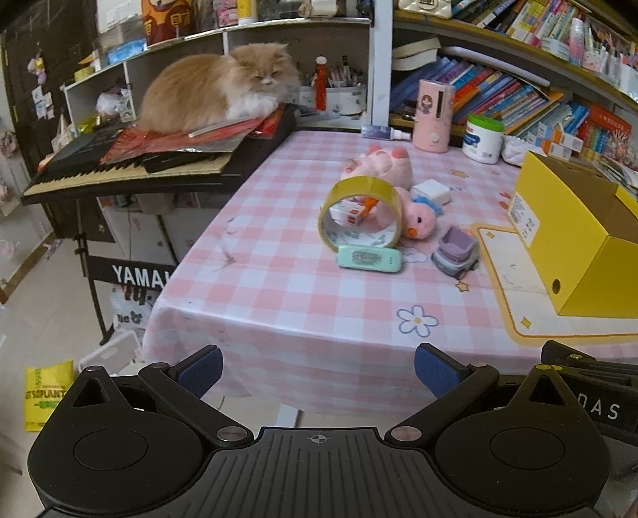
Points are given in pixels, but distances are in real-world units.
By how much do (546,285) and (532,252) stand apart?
0.198ft

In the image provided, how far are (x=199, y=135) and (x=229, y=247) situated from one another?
1.053ft

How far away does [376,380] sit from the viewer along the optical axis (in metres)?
0.274

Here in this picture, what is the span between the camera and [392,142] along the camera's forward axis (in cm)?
62.5

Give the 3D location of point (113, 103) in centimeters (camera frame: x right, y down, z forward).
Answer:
(-79.7, -65.9, 79.4)

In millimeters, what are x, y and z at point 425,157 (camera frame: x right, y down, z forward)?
(222, -252, 574)

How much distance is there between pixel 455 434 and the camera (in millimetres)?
56

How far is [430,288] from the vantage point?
0.299 metres

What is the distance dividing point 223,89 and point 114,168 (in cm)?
33.1

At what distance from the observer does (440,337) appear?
25.4 centimetres

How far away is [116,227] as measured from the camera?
3.733 ft

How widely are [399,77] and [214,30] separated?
52.5cm

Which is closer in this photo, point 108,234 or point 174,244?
point 174,244

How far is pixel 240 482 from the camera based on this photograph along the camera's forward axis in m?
0.044

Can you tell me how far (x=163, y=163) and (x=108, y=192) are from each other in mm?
194

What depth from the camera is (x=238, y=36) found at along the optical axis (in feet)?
2.043

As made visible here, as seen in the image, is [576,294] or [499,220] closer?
[576,294]

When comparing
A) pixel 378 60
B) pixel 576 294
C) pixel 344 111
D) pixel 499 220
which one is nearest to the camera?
pixel 576 294

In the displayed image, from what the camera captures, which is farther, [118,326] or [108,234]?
[108,234]

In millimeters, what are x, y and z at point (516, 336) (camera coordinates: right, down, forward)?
(196, 62, 248)

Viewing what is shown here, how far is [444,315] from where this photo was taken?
27.1cm

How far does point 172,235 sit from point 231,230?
2.985 feet

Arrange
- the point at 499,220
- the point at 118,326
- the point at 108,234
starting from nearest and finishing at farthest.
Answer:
the point at 499,220 < the point at 118,326 < the point at 108,234
